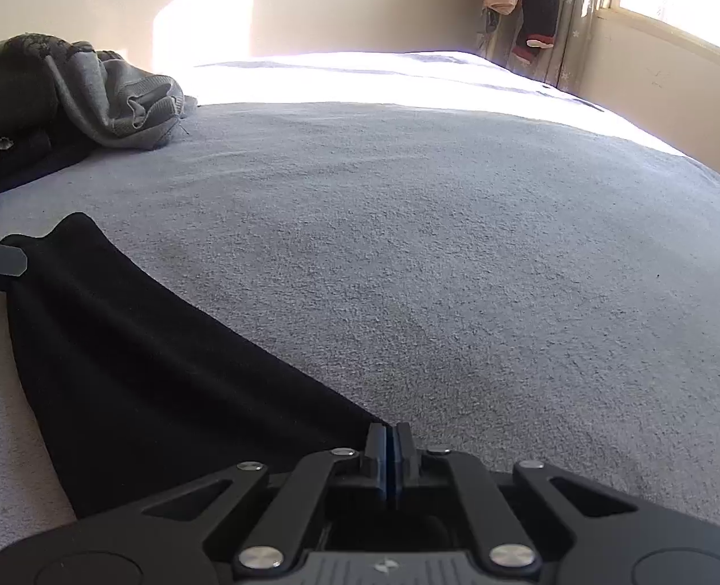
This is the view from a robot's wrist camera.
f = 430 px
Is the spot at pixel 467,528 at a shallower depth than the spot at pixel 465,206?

Yes

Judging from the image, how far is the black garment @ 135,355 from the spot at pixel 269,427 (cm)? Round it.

6

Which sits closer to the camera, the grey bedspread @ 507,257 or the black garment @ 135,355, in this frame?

black garment

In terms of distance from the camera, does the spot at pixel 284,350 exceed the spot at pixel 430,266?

No

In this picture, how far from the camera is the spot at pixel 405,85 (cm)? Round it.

76

